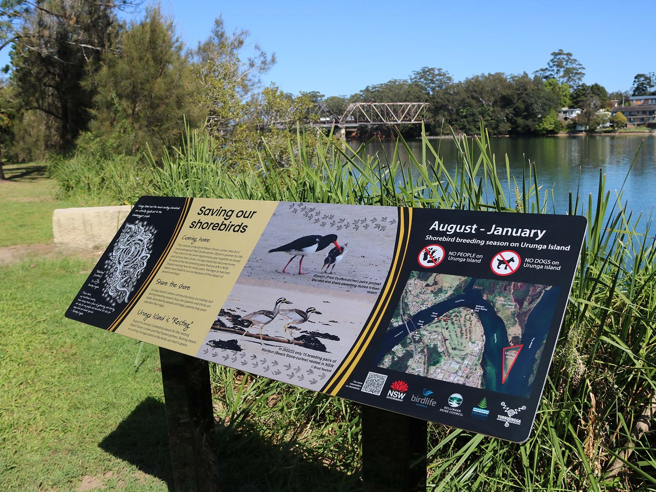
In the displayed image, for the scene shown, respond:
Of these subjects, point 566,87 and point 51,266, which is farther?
point 566,87

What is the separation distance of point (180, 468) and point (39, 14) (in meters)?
18.8

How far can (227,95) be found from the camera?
12331mm

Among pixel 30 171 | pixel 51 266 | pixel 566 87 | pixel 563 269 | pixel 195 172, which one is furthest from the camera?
pixel 566 87

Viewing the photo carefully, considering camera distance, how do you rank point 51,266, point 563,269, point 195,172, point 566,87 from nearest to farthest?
point 563,269 < point 195,172 < point 51,266 < point 566,87

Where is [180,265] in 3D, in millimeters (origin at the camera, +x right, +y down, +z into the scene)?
(-582, 77, 2221)

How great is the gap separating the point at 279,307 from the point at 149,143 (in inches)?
468

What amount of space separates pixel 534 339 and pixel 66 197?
461 inches

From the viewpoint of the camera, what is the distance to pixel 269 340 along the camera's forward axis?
5.75 ft

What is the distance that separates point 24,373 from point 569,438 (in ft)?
10.9

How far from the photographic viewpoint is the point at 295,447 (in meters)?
2.78

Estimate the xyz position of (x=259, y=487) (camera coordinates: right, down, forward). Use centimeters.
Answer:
(-32, 112, 261)

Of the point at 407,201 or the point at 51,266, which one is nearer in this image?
the point at 407,201

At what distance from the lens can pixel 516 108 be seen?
27.8 metres

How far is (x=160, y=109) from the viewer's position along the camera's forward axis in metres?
13.1

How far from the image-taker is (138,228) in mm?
2503

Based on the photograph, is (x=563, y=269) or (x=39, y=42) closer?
(x=563, y=269)

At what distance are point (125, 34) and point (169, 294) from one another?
1433cm

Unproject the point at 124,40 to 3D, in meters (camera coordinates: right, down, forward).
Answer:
(-5.10, -5.15, 14.11)

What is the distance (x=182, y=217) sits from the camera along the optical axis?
2.43 meters

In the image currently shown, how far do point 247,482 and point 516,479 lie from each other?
1220 millimetres

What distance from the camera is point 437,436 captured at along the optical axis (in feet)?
8.24

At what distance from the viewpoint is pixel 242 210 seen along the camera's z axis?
7.44ft
